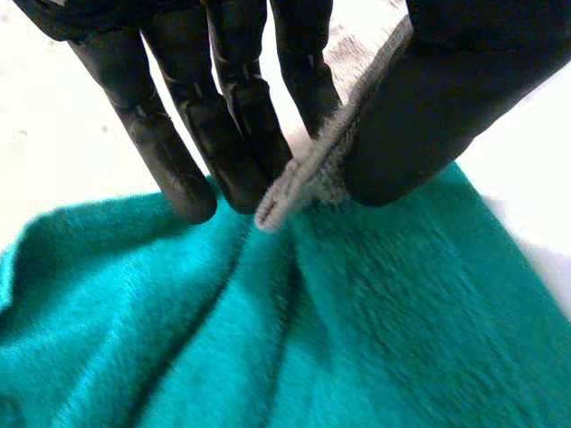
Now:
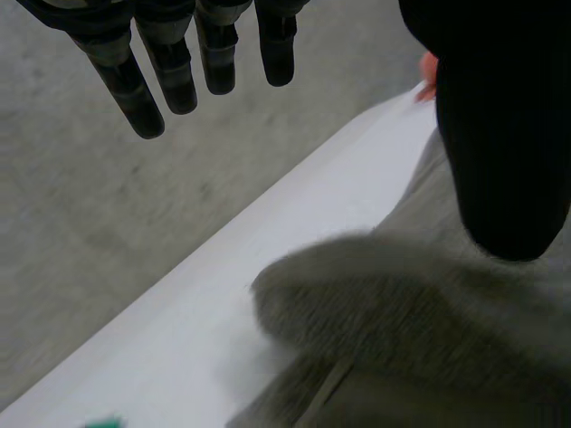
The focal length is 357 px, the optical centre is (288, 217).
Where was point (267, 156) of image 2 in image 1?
out of view
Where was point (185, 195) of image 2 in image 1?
out of view
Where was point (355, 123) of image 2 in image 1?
out of view
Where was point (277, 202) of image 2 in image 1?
out of view
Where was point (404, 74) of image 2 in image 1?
out of view
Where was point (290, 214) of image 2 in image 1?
out of view
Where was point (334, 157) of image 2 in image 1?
out of view
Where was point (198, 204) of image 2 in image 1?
out of view
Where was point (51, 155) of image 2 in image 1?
out of view
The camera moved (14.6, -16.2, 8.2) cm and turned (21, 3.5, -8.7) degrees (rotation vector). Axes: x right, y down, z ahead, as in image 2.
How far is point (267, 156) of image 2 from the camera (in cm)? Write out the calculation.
Same point in image 1: out of view, so can't triangulate
Estimated depth: about 71.5 cm
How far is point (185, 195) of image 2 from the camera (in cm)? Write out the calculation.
Same point in image 1: out of view, so can't triangulate
Estimated depth: about 62.0 cm
